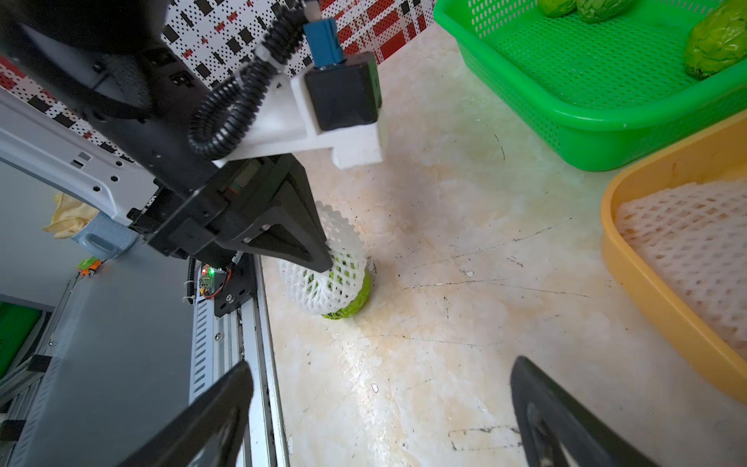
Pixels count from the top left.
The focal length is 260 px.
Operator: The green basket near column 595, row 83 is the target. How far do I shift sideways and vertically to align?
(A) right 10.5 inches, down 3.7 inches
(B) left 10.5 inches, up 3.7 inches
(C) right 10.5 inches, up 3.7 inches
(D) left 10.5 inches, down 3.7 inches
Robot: (C) right 10.5 inches, up 3.7 inches
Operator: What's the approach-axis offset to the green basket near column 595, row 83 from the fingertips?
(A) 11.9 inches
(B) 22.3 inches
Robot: (A) 11.9 inches
